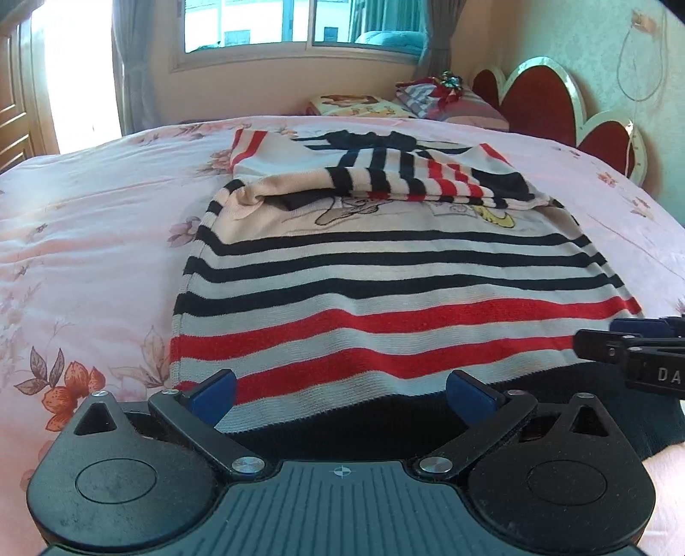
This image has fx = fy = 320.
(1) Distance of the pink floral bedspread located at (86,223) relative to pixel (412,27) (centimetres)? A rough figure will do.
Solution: 302 cm.
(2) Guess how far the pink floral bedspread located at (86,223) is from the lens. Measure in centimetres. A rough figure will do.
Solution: 29 cm.
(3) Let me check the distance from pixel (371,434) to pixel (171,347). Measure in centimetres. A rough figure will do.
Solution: 13 cm.
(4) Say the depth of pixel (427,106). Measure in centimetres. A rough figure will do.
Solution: 140 cm.
